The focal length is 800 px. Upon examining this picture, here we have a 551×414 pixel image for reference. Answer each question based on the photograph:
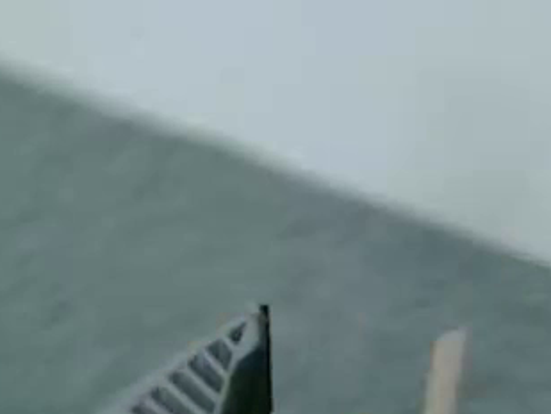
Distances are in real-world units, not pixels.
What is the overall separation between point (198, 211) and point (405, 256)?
109mm

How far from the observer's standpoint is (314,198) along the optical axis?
430mm

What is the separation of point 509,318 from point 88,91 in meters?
0.254

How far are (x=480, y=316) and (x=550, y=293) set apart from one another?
5.0 cm

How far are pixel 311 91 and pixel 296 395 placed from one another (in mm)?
179

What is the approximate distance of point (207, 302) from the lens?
0.371m

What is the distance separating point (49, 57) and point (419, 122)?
0.698 ft

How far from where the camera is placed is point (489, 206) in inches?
18.63

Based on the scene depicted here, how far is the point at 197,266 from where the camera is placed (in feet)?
1.256

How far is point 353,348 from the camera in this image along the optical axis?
0.370m

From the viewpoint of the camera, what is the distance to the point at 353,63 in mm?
430

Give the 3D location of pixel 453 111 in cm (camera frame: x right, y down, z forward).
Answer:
(9.8, -5.3, 43.6)

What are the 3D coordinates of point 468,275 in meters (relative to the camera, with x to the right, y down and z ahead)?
(0.101, 0.036, 0.416)

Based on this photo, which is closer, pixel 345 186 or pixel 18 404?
pixel 18 404

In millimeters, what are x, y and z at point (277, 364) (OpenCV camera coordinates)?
(1, 69, 355)

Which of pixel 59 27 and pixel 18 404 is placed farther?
pixel 59 27

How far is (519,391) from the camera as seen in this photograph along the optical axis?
1.225 ft

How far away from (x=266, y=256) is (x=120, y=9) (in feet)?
0.525

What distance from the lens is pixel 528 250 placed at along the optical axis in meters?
0.483

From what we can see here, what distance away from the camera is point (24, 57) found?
1.518 ft

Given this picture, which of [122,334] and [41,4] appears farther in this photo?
[41,4]
